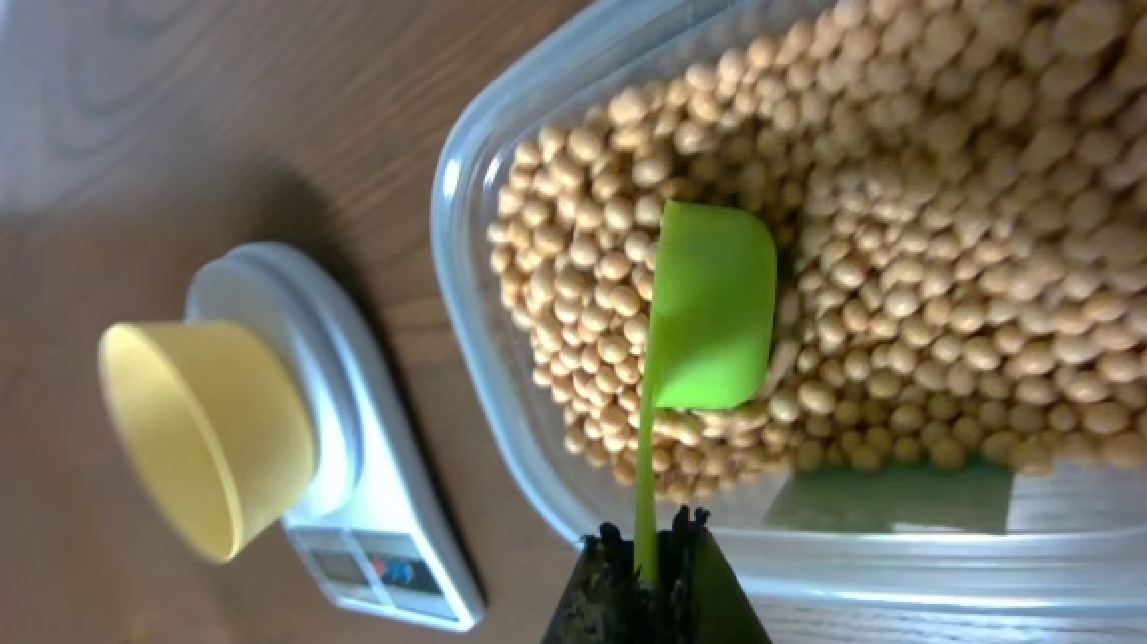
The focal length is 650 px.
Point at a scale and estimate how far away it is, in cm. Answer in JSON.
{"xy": [364, 525], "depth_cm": 34.5}
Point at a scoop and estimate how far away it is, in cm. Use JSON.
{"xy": [718, 251], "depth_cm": 12.5}
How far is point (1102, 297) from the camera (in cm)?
10.5
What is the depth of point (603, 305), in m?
0.16
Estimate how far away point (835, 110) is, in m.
0.12
